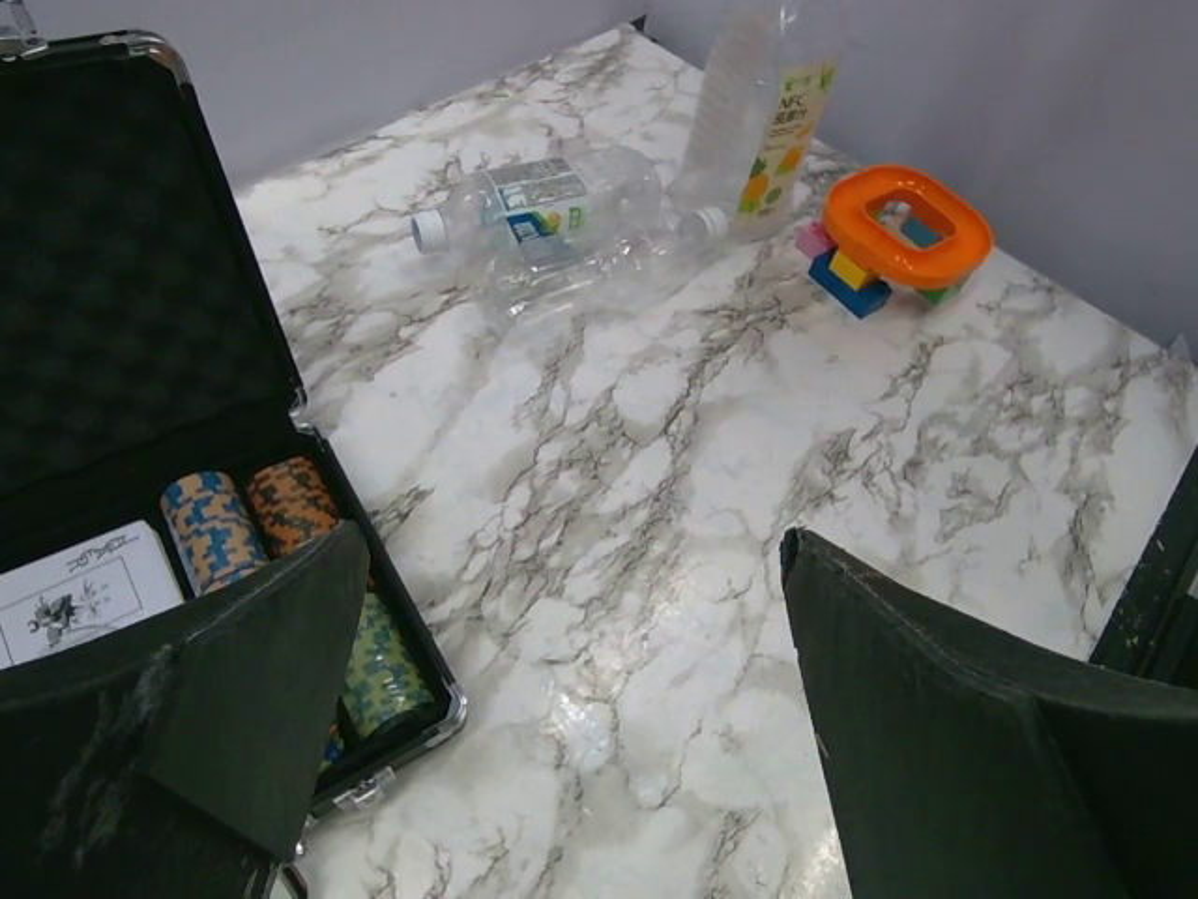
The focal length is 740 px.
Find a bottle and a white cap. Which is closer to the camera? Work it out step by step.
Bottle: pixel (775, 51), depth ≈ 49.9 cm
White cap: pixel (704, 225), depth ≈ 59.0 cm
Compare the depths: 49.9 < 59.0
Closer: bottle
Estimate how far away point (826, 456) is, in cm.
52.7
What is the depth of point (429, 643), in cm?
38.5
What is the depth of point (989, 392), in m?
0.583
